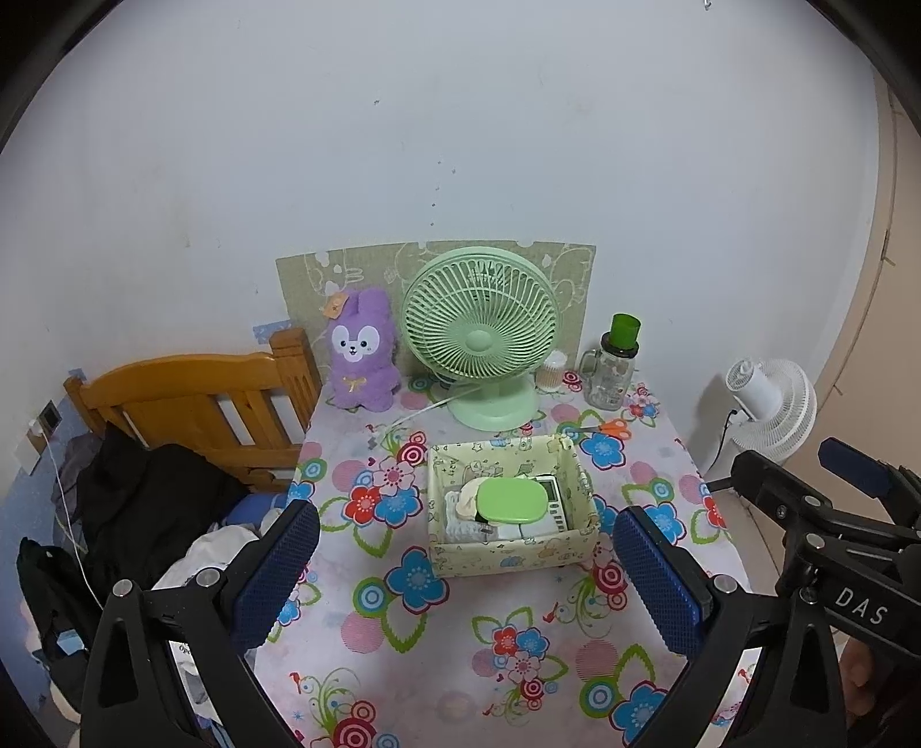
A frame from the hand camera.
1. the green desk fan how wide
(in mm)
213 millimeters.
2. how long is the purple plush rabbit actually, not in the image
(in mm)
219 millimeters.
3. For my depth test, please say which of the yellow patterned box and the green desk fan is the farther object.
The yellow patterned box.
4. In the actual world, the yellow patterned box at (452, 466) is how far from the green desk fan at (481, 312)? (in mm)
213 millimeters.
